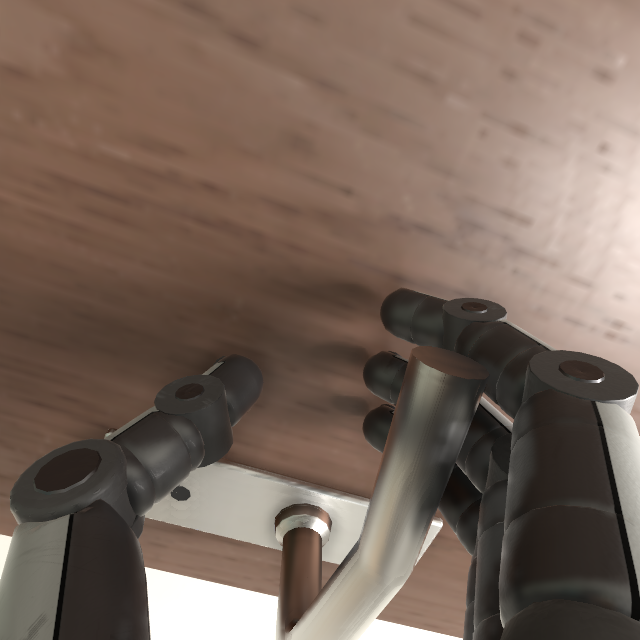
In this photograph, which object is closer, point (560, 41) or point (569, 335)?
point (560, 41)

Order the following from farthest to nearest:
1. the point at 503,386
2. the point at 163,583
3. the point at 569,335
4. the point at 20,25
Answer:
the point at 163,583 → the point at 569,335 → the point at 20,25 → the point at 503,386

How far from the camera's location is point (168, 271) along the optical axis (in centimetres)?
13.0

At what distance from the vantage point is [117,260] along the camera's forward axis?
0.420 ft

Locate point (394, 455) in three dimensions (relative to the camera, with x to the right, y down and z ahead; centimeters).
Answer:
(1.7, 3.1, 8.7)

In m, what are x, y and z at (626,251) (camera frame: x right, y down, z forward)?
(0.101, -0.023, 0.127)

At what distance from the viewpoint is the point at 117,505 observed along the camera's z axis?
84 mm

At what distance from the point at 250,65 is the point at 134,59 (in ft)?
0.104

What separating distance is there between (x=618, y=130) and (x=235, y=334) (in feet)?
0.445

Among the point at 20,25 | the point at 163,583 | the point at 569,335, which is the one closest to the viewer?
the point at 20,25

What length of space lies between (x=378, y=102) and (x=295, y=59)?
1.01 inches

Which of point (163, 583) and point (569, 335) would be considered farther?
point (163, 583)

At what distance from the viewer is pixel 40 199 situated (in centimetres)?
12.0

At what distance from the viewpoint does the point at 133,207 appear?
0.121 meters

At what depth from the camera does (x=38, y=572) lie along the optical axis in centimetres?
6.2

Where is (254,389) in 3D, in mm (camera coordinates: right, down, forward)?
(-21, 23, 125)

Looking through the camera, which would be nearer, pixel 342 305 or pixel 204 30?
pixel 204 30

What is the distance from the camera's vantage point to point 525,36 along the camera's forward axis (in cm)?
10.4

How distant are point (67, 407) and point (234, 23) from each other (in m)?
0.146

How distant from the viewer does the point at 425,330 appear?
10.7 cm

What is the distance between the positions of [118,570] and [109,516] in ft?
0.038

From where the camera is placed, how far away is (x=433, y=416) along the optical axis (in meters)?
0.079

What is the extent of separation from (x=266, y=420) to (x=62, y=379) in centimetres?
7.9
